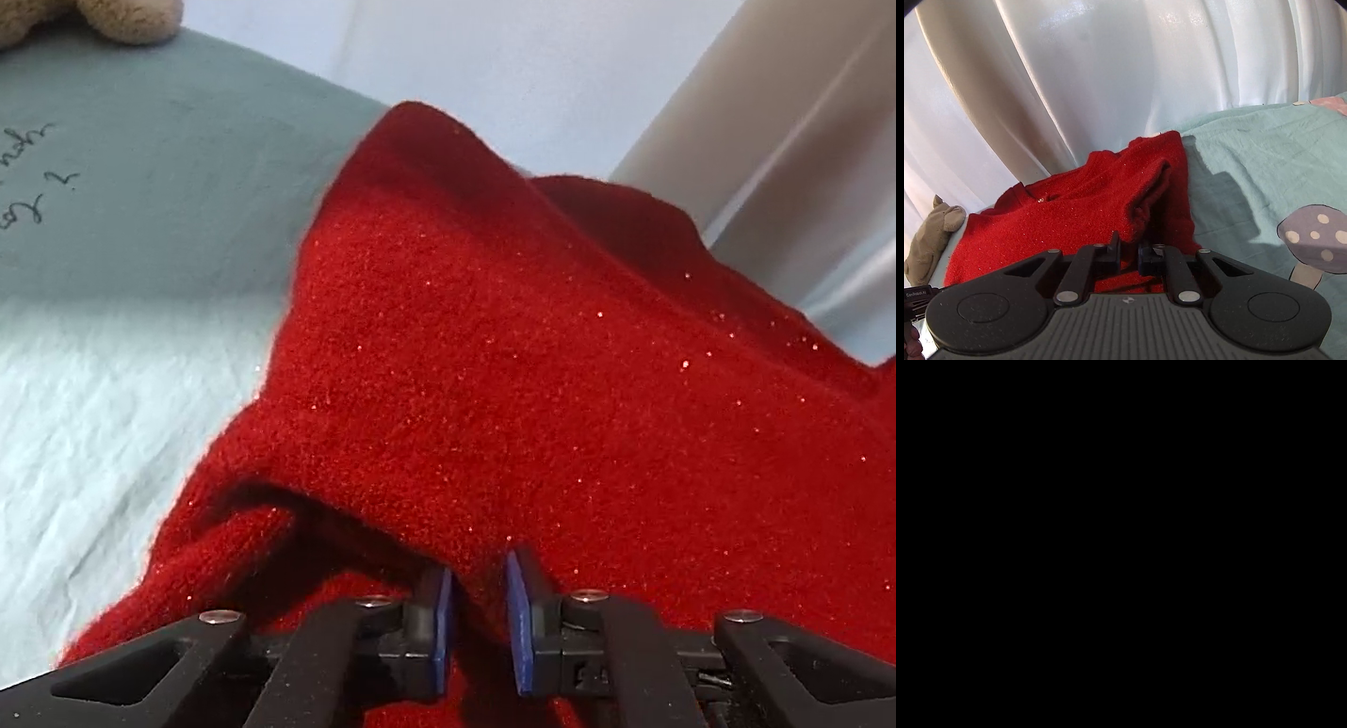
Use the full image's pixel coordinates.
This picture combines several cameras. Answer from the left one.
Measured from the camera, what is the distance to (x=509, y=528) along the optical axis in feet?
0.559

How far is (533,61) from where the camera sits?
0.358m

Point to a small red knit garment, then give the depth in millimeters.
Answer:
[566, 379], 211 millimeters

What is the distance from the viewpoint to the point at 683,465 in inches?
8.30

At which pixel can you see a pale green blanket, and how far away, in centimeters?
[2, 379], 18.6 centimeters

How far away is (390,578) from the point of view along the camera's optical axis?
6.84 inches

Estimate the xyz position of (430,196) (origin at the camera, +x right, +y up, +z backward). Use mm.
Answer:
(-7, 60, -251)

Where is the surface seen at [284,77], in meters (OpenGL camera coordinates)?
(-0.088, 0.154, -0.351)

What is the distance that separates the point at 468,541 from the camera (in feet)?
0.526

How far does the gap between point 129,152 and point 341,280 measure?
0.465 ft

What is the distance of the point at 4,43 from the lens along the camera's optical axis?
0.284 meters

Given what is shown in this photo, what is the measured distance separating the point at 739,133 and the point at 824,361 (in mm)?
129

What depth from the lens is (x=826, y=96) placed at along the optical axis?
1.035 feet

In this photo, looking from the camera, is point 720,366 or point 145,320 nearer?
point 145,320

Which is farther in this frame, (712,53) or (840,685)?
(712,53)

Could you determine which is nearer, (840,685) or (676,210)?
(840,685)

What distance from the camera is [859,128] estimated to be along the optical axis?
32.6cm

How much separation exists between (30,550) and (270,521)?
2.71 inches

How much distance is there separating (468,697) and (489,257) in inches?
5.81
